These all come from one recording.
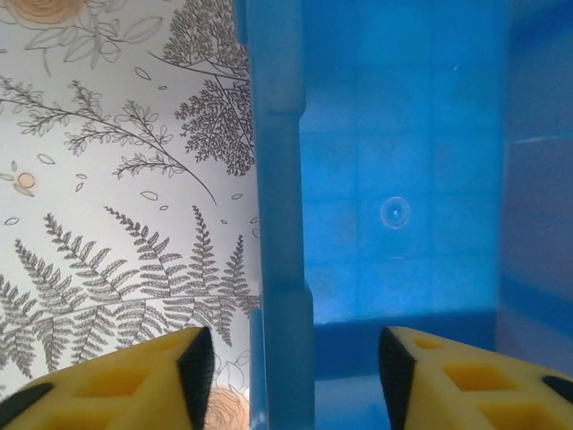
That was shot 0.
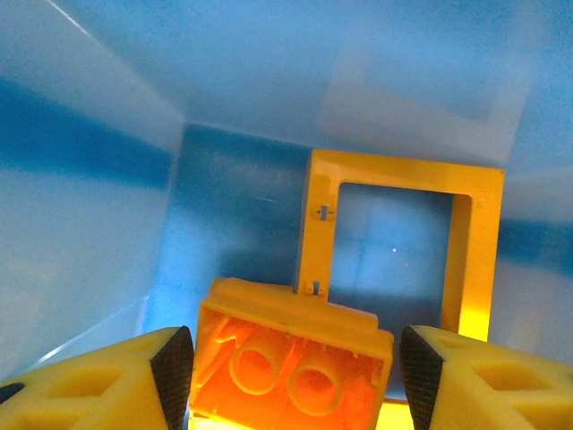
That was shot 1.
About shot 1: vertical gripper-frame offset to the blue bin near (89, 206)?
Up: 3.5 cm.
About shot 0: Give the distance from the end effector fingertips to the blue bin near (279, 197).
4.5 cm.
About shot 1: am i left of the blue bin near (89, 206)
No.
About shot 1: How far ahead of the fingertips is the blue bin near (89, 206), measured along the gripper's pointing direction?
1.3 cm.
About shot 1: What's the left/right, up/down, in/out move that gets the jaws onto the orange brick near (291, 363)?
Left: 0.1 cm, then down: 1.1 cm, then forward: 0.3 cm.
